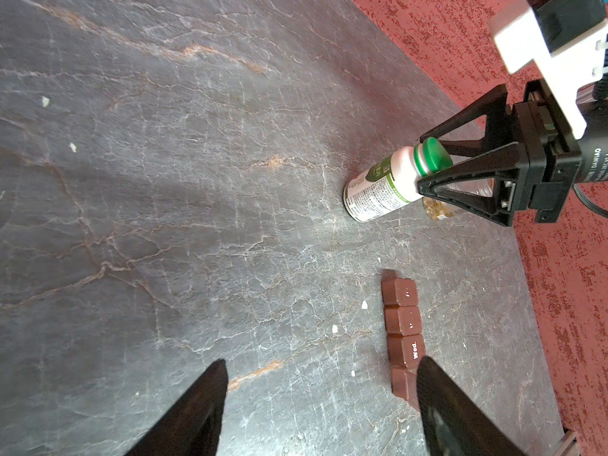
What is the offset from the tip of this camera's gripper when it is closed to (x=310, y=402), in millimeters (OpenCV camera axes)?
(0, 86, 120)

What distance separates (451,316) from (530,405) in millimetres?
288

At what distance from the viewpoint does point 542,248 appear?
2.115 feet

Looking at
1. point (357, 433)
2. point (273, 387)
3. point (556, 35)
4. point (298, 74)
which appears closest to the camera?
point (556, 35)

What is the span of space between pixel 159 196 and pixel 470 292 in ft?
1.549

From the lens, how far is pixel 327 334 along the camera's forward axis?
9.48 inches

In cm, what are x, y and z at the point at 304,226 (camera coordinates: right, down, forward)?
(0.2, -0.1, 25.7)

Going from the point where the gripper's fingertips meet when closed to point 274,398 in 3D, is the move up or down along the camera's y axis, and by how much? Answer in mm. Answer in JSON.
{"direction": "down", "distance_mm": 71}

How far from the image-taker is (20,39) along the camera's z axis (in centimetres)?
16.9

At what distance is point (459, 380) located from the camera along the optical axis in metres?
0.342

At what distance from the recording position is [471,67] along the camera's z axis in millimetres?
562

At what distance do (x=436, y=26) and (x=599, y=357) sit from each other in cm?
76.0

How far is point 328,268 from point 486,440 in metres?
0.204

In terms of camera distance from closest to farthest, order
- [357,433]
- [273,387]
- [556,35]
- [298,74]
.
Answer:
[556,35] < [273,387] < [357,433] < [298,74]

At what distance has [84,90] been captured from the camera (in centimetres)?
18.1

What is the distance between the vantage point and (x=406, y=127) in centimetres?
43.7

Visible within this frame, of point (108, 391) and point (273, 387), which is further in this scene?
point (273, 387)

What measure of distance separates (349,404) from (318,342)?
2.46 inches

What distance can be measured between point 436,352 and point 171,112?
15.28 inches

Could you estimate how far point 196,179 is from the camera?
0.208m

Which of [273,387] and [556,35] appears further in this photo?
[273,387]

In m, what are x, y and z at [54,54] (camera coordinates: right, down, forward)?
(-0.160, -0.105, 0.177)

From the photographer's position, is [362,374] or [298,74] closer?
[362,374]

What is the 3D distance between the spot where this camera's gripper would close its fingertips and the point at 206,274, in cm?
12.8

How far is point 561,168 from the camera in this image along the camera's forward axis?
0.162 m

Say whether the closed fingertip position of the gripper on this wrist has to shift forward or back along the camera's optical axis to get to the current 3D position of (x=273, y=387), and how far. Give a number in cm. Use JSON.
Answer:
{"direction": "forward", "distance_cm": 10.7}

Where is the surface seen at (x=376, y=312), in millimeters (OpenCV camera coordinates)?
(81, 88, 284)
